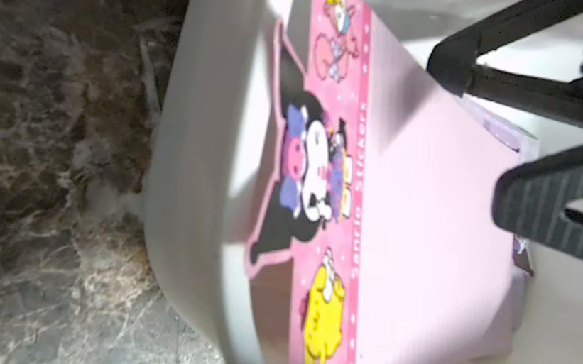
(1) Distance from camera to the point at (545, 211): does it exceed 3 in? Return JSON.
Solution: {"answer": true}
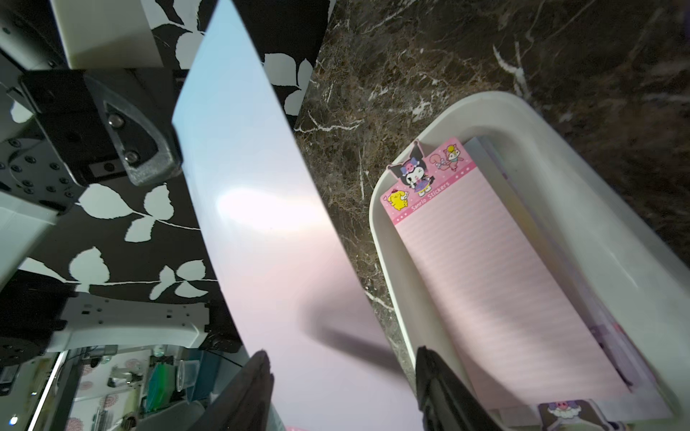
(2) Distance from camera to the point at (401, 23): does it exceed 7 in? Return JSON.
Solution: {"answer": true}
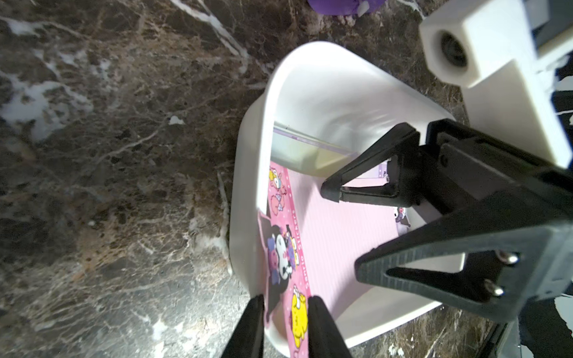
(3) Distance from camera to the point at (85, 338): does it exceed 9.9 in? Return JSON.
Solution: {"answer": false}
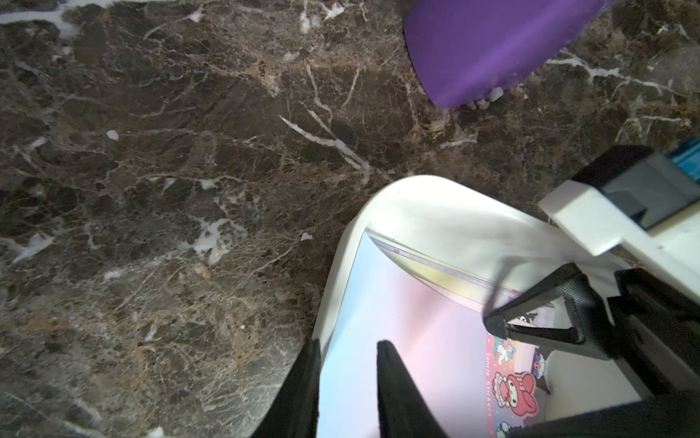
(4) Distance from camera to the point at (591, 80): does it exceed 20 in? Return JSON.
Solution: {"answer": false}
